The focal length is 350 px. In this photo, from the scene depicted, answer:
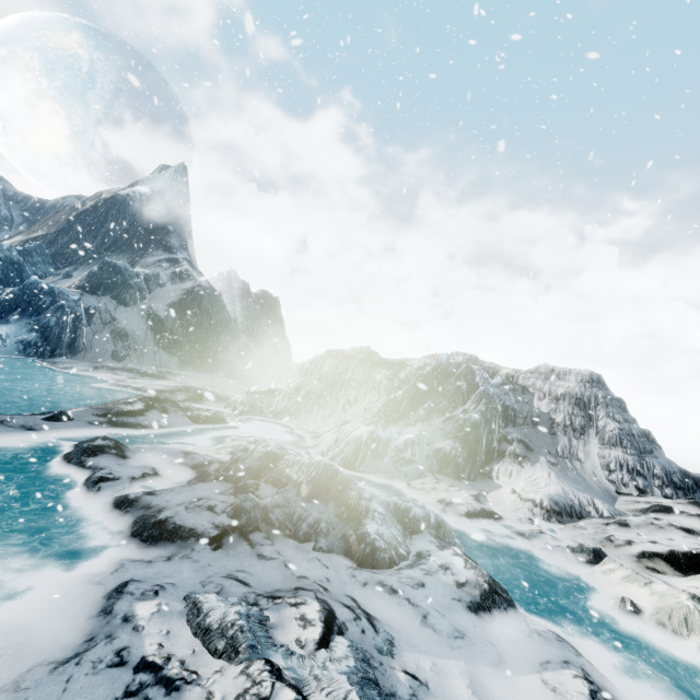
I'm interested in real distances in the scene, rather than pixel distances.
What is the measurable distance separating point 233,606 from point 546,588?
627 cm

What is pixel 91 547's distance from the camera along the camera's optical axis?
17.1 feet

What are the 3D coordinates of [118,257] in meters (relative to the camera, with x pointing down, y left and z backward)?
(-12.44, 31.15, -47.12)

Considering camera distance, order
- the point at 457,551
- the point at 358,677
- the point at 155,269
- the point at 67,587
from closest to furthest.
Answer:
the point at 358,677, the point at 67,587, the point at 457,551, the point at 155,269

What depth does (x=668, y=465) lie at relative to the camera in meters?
13.8

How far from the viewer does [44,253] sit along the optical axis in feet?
141

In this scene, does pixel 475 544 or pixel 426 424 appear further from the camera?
pixel 426 424

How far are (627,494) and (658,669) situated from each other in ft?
30.1

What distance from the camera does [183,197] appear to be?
201ft

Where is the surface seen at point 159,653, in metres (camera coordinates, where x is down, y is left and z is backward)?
(2.81, 1.77, -3.24)

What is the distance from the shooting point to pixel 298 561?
17.8 feet

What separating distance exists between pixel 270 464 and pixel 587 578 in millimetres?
7124

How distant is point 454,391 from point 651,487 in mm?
8015

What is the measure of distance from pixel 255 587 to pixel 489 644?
123 inches

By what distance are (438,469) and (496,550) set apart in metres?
4.90

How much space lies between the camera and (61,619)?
3723 millimetres

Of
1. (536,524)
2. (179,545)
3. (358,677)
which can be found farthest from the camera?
(536,524)

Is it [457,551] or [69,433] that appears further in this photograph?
[69,433]

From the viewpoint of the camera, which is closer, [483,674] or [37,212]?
[483,674]

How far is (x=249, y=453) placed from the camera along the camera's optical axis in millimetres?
8523

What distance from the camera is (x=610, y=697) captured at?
405cm

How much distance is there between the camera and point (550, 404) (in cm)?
1677

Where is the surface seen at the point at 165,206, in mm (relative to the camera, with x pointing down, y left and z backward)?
(-22743, 29142, -55344)
